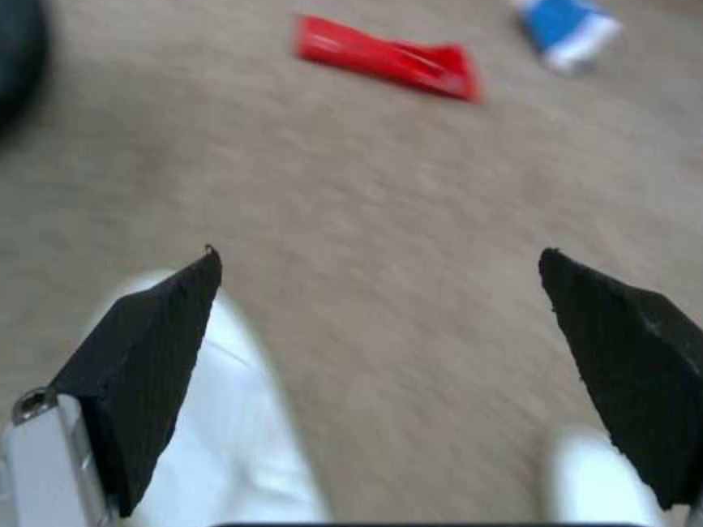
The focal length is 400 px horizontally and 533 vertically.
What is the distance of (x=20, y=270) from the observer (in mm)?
295

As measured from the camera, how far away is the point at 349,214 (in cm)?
36.8

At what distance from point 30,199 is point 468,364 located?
1.215 ft

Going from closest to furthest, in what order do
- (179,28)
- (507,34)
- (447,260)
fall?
(447,260)
(179,28)
(507,34)

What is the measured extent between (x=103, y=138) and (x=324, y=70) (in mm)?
239

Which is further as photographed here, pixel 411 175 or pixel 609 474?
pixel 411 175

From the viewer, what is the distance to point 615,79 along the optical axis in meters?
0.583

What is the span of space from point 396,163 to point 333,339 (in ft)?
0.569

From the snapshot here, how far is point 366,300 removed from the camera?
32.6 cm

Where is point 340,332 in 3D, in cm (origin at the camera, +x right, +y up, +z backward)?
(-0.9, -3.9, -30.8)

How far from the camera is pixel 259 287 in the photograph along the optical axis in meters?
0.316

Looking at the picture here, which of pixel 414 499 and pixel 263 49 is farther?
pixel 263 49

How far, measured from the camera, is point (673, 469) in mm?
82

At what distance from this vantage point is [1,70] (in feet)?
1.212

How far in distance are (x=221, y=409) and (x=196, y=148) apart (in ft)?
0.703

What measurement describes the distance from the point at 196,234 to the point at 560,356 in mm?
314

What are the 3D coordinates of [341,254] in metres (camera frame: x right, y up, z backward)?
(-0.008, 0.006, -0.345)

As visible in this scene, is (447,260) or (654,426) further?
(447,260)

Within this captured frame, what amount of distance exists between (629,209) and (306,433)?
407 mm

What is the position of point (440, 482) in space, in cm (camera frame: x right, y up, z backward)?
(6.0, -11.0, -26.6)

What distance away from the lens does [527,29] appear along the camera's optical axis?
608 millimetres

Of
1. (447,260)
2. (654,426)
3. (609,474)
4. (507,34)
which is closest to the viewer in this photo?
(654,426)

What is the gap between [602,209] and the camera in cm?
43.3
